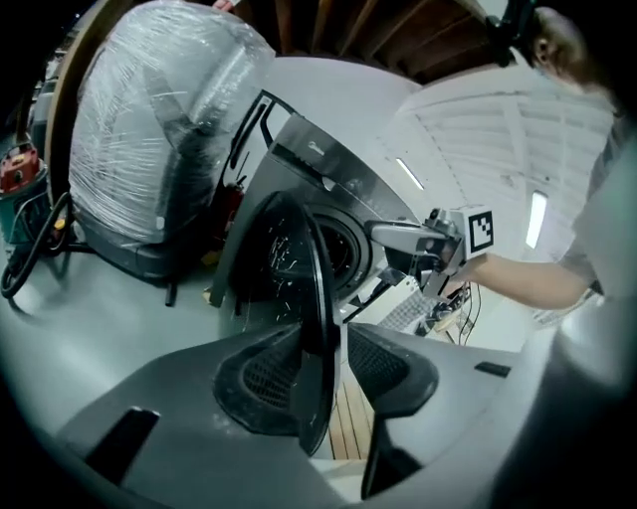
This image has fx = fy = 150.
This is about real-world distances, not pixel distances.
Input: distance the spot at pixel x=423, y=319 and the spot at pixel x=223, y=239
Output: 2.07 m
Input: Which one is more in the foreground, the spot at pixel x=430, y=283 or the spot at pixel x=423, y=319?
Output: The spot at pixel x=430, y=283
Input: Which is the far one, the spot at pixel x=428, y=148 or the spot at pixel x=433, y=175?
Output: The spot at pixel x=433, y=175
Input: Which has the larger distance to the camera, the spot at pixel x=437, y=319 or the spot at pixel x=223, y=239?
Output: The spot at pixel x=437, y=319
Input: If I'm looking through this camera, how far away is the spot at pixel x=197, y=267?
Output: 0.72 m
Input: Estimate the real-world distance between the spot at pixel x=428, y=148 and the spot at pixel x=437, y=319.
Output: 2.89 m
